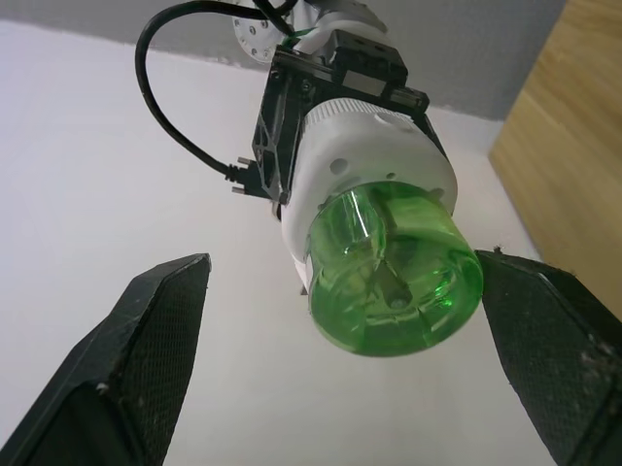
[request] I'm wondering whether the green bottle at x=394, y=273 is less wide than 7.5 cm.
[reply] yes
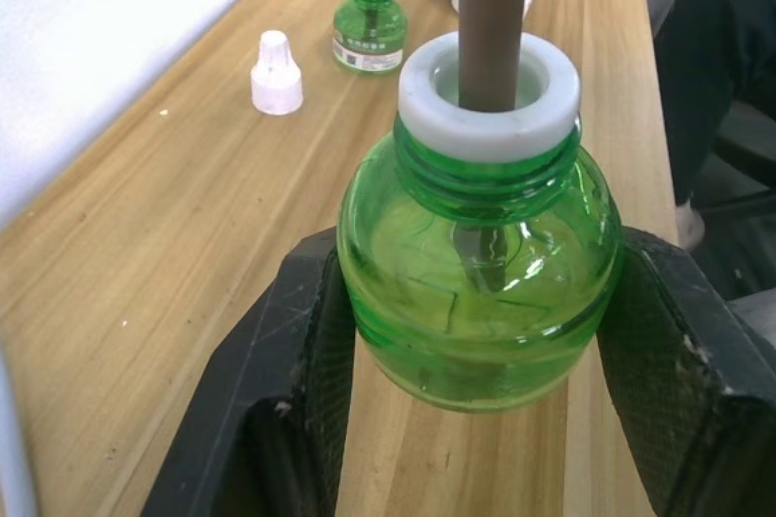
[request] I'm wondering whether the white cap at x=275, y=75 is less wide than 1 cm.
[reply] no
